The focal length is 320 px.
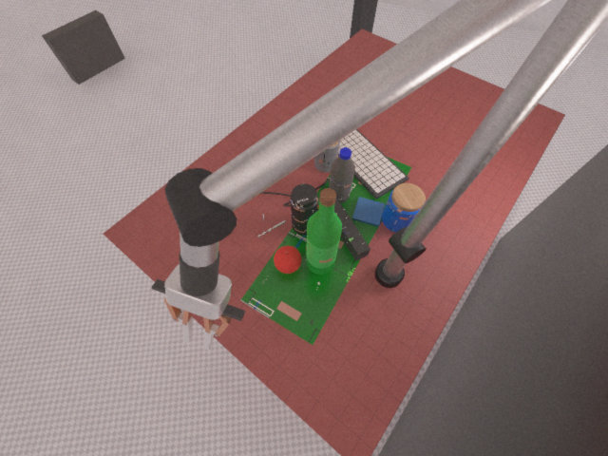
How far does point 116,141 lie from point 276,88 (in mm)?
1154

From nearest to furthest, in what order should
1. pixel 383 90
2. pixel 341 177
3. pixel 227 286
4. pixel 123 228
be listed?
pixel 383 90, pixel 227 286, pixel 341 177, pixel 123 228

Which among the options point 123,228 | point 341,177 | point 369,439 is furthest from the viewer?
point 123,228

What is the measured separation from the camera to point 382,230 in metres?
0.91

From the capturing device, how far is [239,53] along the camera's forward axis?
8.471 ft

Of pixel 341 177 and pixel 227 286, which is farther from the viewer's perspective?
pixel 341 177

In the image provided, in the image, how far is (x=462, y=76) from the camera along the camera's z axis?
4.086ft

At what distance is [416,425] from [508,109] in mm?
1086

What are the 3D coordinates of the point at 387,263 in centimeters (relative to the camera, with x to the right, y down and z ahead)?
(19.8, 8.5, 76.7)

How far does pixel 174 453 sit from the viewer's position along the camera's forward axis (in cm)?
127.4

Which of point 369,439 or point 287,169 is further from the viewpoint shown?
point 369,439

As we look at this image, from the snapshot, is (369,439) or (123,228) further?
(123,228)

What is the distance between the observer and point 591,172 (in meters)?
1.10

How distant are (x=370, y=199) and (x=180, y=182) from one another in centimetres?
72.6

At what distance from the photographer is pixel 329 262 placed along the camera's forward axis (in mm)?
784

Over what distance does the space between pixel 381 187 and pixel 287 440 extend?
1074 mm

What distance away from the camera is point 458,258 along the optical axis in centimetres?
86.3

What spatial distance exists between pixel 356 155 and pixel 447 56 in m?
0.77

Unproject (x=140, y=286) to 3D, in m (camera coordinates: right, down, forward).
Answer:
(-0.821, 0.293, 1.616)

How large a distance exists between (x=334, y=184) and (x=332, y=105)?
0.61 m

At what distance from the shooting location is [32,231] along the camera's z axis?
1.77m

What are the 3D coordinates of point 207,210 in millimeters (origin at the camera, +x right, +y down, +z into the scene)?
(-87, -16, 291)

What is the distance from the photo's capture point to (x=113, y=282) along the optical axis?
5.332 feet
